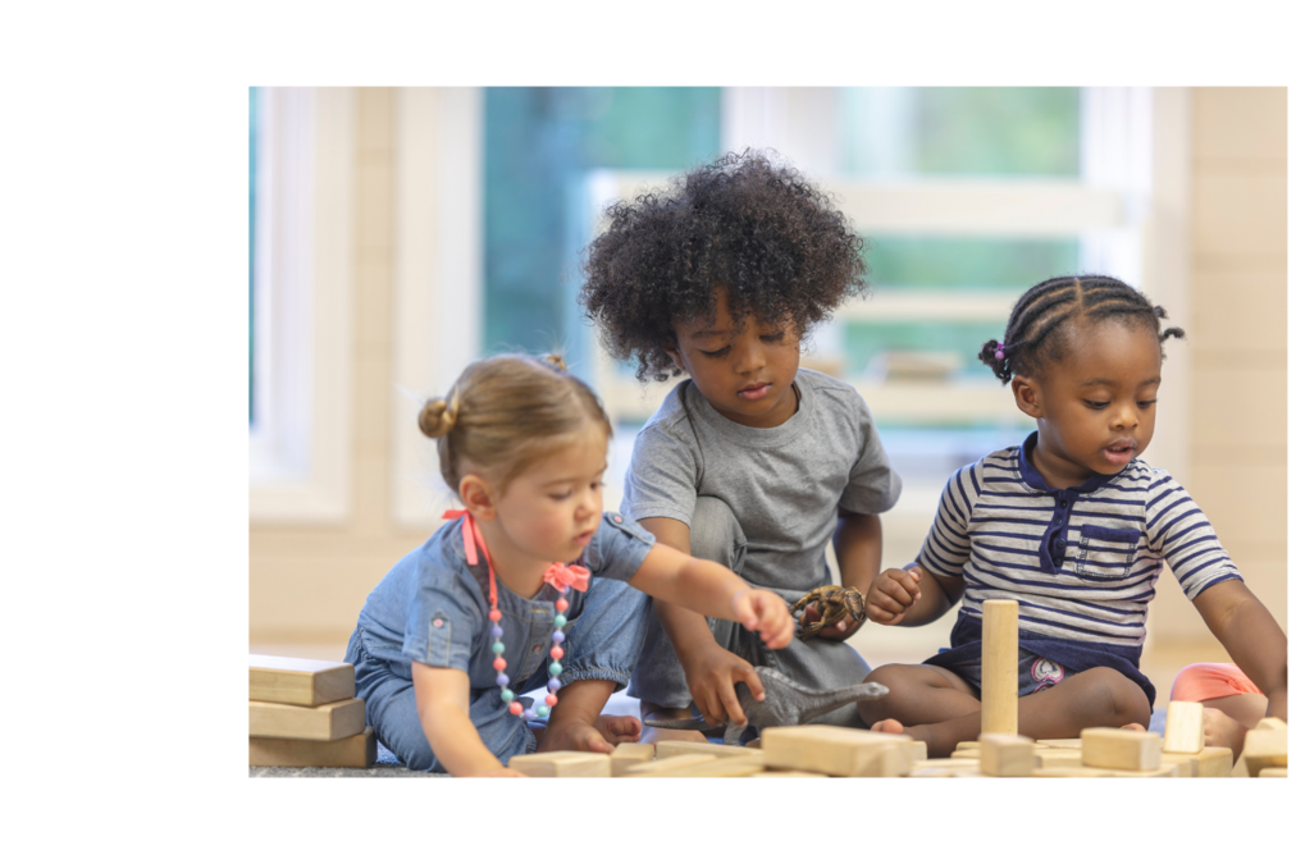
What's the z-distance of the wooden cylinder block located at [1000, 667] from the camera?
Approximately 1.80 m.
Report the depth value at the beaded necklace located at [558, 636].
I'd estimate 1.87 m.
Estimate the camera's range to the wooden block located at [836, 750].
1.62 m from the camera.
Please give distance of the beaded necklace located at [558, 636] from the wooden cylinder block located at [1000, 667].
I get 0.44 m.
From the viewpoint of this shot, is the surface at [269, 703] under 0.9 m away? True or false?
False.
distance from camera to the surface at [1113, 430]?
I'd estimate 1.96 m.
